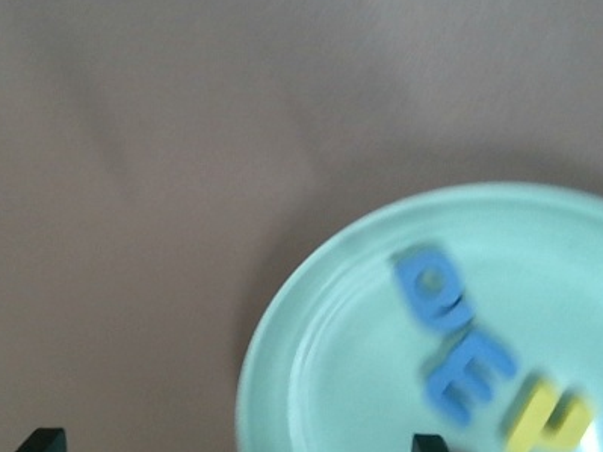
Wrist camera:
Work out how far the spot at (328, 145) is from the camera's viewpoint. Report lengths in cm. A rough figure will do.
Maybe 25 cm.
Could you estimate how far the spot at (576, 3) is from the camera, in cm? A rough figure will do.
I'd say 22 cm.
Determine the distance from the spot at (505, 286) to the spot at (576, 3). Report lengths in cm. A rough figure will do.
Roughly 11 cm.
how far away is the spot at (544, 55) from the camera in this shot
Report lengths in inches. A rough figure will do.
It's roughly 9 in from the lens.
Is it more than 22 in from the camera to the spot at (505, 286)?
Nope
